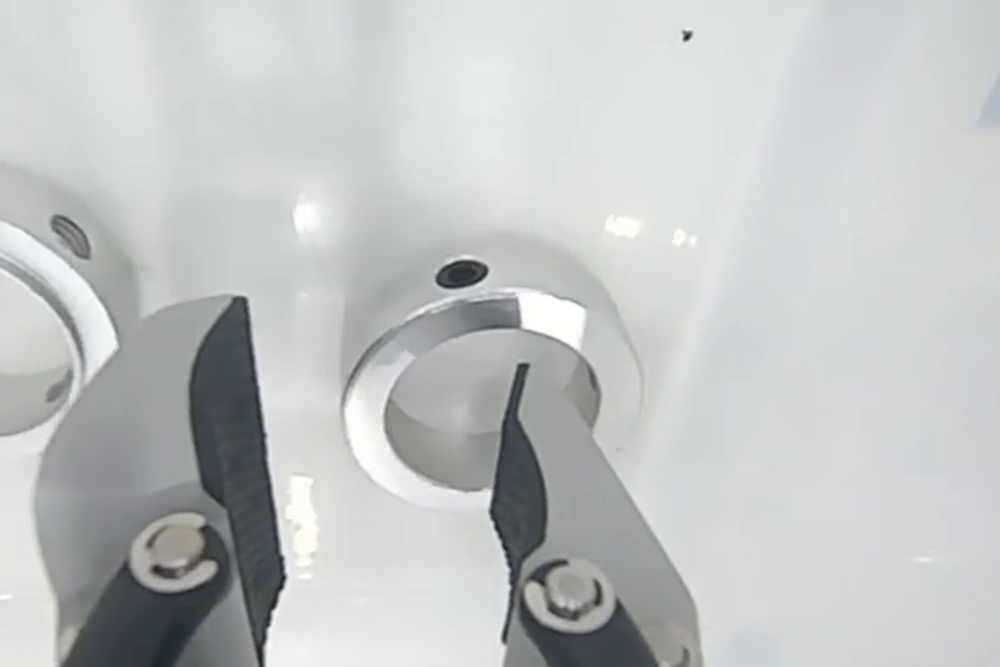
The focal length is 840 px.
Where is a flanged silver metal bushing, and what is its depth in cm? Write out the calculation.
Pixel: (431, 357)
Edges: (345, 420), (615, 311)
Size in pixels = sqrt((615 - 345)^2 + (420 - 311)^2) = 291 px
Actual size ≈ 4.6 cm
Distance from the camera = focal length * actual size / size in pixels = 840 * 4.6 / 291 = 13.3 cm
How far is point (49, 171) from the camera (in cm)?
12.1
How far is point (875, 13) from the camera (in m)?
0.11
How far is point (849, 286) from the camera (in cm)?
14.2
